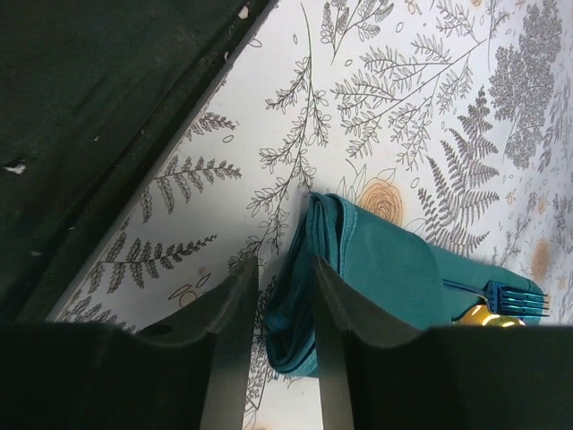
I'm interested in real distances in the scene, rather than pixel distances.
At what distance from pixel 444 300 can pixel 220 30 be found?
181mm

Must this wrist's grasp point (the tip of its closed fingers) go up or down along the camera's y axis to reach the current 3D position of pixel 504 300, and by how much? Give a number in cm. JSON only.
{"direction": "down", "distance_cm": 4.1}

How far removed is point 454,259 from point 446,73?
121 millimetres

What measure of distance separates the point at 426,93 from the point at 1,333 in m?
0.233

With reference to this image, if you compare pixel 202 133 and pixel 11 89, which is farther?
pixel 202 133

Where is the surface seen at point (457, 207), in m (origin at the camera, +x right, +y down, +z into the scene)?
(0.120, -0.008, 0.246)

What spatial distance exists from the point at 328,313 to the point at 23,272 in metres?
0.098

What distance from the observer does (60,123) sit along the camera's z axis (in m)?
0.113

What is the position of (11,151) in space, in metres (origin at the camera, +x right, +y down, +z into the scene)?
(-0.085, -0.021, 0.107)

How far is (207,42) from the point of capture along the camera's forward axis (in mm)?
138

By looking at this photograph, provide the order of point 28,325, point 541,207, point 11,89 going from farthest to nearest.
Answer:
point 541,207, point 11,89, point 28,325

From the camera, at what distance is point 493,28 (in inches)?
9.98

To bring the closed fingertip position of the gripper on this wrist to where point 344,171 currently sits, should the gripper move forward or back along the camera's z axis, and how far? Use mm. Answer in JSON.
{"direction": "forward", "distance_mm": 34}

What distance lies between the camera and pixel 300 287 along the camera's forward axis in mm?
156

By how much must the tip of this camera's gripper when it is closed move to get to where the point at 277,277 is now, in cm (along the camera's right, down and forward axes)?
(-0.3, 0.8, 1.7)

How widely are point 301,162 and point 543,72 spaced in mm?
278

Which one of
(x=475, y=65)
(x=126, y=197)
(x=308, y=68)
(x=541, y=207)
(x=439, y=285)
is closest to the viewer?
(x=126, y=197)

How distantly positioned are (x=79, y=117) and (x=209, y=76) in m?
0.051

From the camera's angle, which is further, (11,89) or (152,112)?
(152,112)

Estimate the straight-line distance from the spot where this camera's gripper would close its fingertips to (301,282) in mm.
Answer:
14

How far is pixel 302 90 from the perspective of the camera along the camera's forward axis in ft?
0.539

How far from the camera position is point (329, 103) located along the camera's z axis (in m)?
0.174

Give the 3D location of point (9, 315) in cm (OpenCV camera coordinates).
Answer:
(-8.8, 3.1, 11.1)

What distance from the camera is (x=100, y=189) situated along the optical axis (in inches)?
4.81

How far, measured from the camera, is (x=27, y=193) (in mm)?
110

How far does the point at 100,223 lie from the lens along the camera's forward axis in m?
0.123

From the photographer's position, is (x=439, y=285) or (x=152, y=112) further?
(x=439, y=285)
